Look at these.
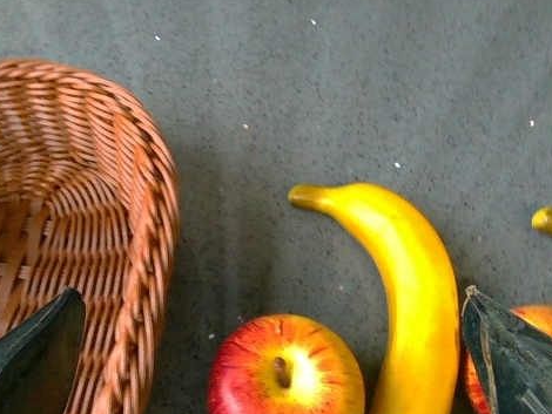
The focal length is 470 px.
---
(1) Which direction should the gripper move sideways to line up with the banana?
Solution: right
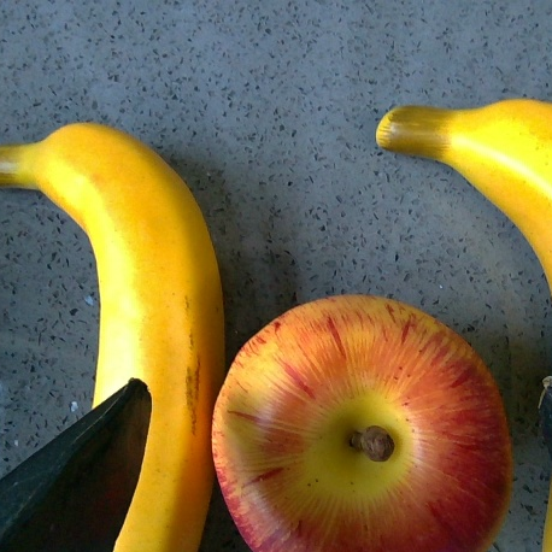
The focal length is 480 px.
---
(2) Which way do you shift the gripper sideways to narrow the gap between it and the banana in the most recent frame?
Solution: left
